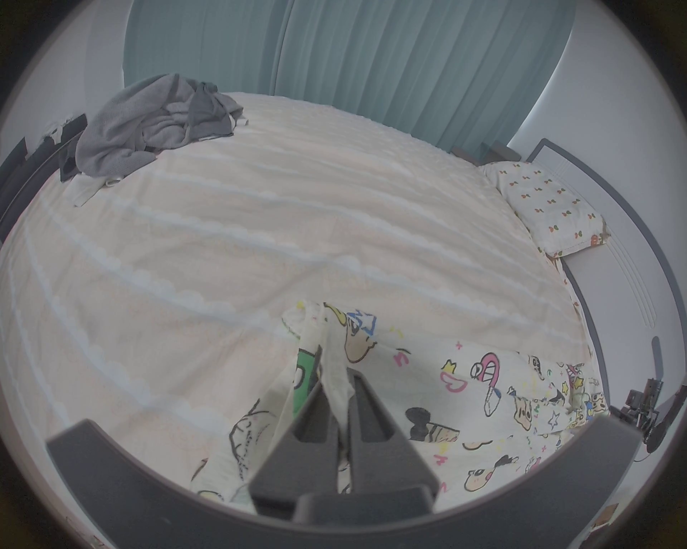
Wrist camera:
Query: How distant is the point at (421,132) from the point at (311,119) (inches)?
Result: 37.8 inches
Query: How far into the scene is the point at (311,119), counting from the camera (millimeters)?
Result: 491 millimeters
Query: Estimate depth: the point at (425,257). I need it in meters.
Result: 0.215 meters
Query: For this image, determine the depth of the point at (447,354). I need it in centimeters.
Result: 13.2 centimeters
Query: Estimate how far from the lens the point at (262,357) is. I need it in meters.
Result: 0.112 meters
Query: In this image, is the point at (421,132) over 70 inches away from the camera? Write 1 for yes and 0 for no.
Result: 0
